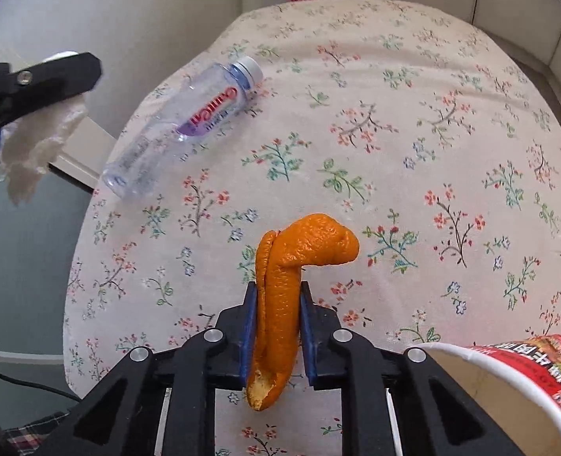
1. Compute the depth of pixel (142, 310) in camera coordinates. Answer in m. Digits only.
0.183
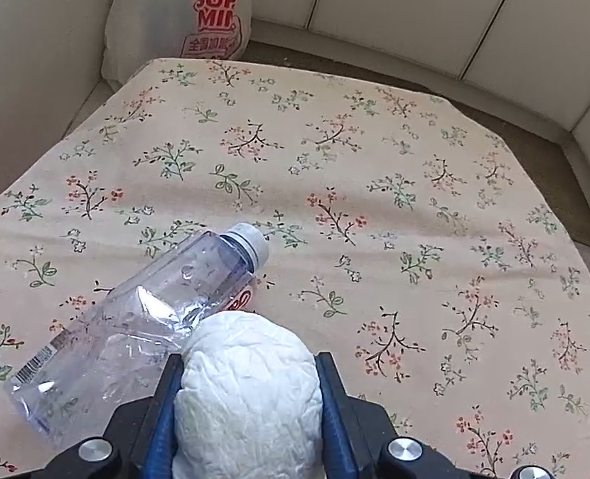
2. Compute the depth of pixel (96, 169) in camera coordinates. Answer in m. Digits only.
0.339
